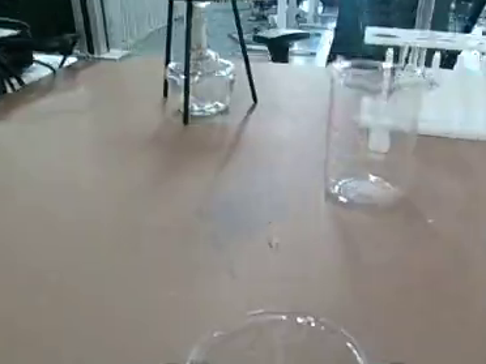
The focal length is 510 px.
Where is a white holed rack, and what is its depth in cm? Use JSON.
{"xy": [482, 101], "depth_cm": 55.6}
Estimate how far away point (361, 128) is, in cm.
36.8
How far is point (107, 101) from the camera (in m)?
0.604
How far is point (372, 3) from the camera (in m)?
1.496
